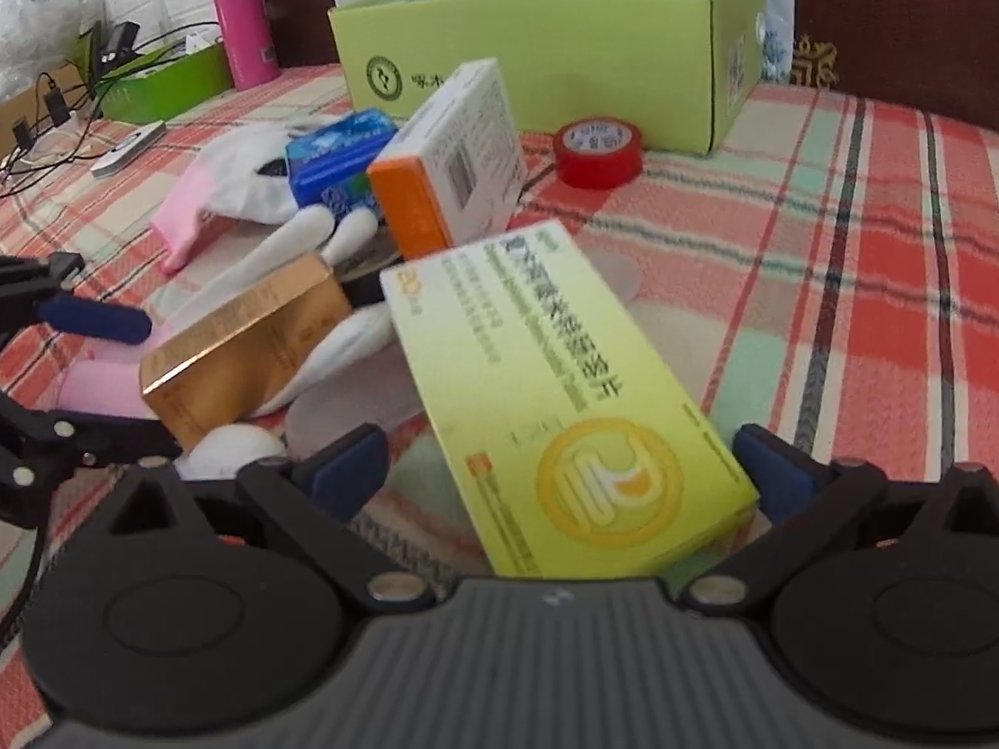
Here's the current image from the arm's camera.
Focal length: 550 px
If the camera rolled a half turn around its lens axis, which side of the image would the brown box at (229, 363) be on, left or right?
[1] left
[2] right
2

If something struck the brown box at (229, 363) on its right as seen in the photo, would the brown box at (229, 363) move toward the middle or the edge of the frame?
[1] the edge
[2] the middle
1

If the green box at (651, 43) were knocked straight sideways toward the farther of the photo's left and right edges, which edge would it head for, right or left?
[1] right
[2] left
2

